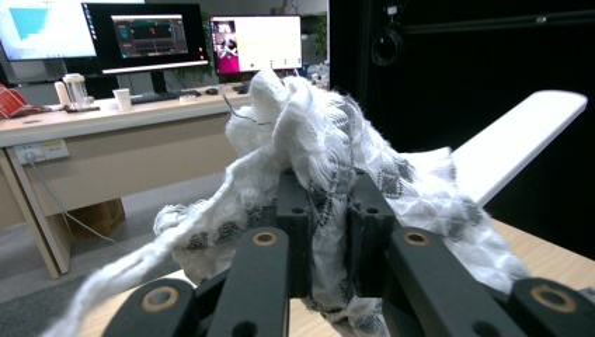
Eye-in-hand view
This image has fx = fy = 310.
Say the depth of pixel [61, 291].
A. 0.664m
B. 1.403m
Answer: B
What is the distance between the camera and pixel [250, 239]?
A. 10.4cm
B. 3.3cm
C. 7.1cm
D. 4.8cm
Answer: C
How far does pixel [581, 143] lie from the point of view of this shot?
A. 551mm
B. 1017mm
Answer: B
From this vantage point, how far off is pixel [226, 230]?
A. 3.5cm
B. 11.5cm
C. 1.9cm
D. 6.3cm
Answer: B
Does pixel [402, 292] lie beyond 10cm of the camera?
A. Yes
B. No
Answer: B
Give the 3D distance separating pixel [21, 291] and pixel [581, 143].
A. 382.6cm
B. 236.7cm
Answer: B
